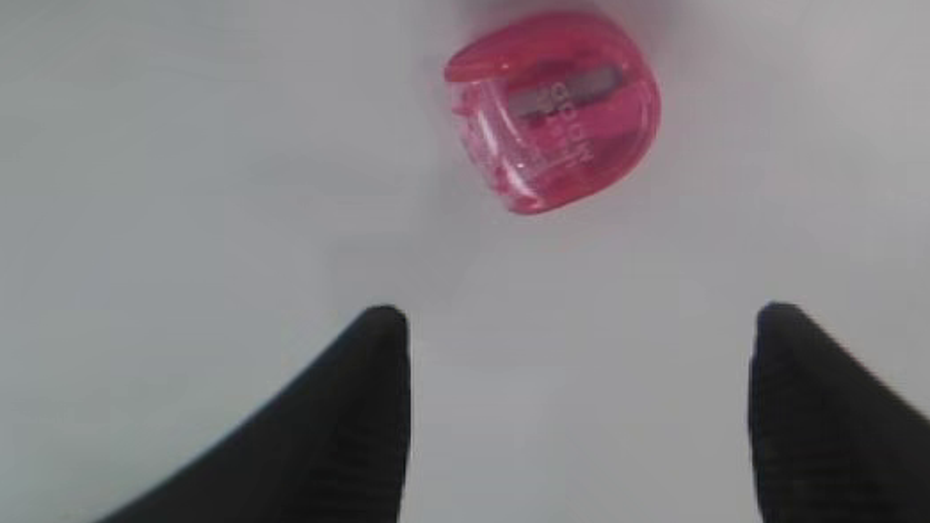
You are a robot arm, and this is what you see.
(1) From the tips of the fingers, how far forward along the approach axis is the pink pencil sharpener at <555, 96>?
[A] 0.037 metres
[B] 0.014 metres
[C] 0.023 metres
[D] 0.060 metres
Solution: [D]
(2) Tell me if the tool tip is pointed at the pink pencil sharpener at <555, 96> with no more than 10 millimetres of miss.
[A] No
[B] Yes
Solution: [A]
